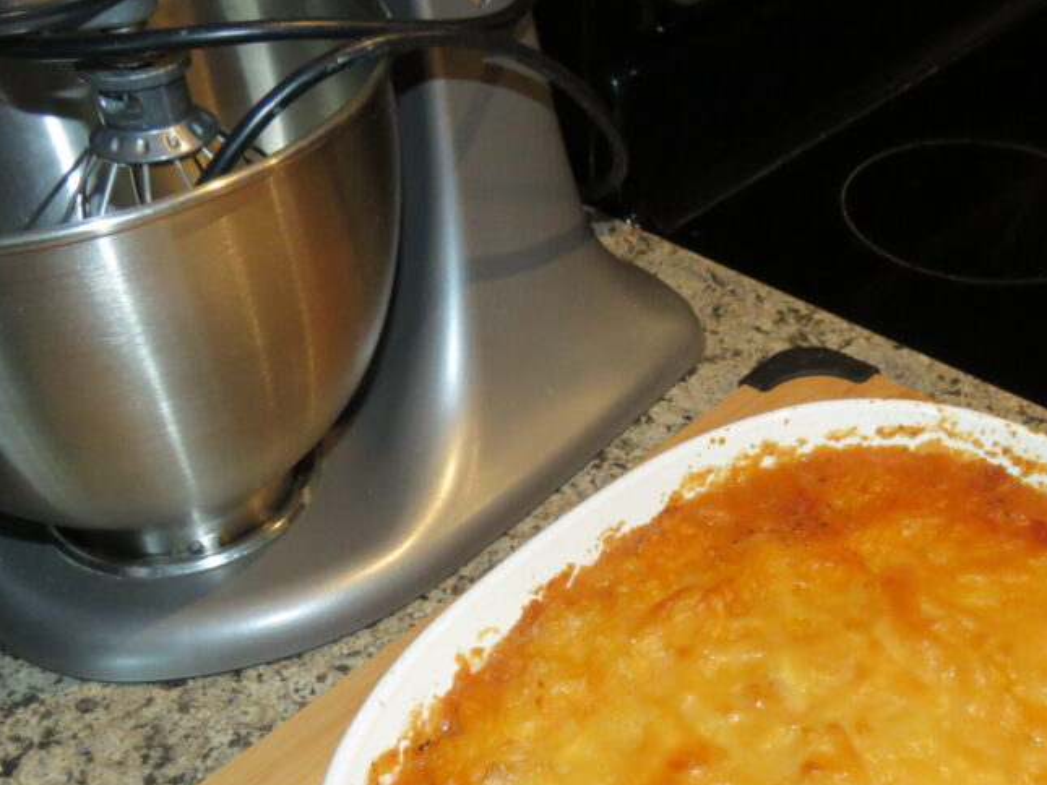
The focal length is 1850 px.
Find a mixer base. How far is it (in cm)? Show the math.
Pixel: (370, 495)
Opposite edges: (38, 664), (695, 320)
Size in pixels = √((695 − 38)² + (664 − 320)²) = 742 px
Physical size ≈ 28.6 cm
Depth = focal length × physical size / size in pixels = 1850 × 28.6 / 742 = 71.3 cm
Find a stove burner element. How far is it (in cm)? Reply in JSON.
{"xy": [979, 213], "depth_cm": 93.3}
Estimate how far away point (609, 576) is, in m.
0.644
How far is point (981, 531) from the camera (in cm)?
65.7
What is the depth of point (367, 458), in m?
0.724
